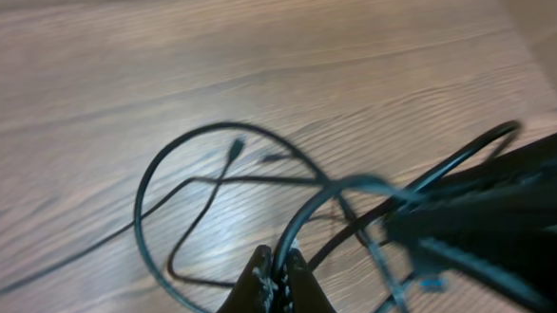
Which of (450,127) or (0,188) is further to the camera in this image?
(450,127)

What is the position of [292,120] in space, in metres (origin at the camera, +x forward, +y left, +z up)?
(0.463, -0.021, 0.054)

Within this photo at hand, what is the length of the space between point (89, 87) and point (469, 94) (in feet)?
2.127

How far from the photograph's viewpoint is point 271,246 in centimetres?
39.9

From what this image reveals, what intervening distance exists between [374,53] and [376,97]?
0.295ft

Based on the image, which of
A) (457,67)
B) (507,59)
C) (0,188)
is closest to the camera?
(0,188)

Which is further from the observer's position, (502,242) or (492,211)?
(502,242)

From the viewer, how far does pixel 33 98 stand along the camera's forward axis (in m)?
0.370

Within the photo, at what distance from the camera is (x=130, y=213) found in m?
0.363

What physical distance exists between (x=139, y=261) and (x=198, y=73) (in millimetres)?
258

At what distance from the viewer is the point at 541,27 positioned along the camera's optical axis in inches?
26.61

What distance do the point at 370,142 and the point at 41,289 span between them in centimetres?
45.6

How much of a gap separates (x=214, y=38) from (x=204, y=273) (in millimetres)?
334

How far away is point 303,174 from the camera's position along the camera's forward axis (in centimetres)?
44.3

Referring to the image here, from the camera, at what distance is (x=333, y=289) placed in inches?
15.98

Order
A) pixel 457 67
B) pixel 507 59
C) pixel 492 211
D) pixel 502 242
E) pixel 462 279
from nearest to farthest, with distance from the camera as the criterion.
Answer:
1. pixel 492 211
2. pixel 502 242
3. pixel 462 279
4. pixel 457 67
5. pixel 507 59

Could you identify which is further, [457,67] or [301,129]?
[457,67]

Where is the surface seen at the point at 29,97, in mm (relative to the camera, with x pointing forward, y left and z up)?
(369, 297, 71)

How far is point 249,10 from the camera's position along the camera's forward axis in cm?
50.1

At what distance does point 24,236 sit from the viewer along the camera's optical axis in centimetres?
32.7

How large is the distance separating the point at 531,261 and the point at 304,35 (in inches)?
18.63

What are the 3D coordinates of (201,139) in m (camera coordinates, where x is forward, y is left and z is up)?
(0.414, 0.103, 0.022)

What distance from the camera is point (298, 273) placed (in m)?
0.074
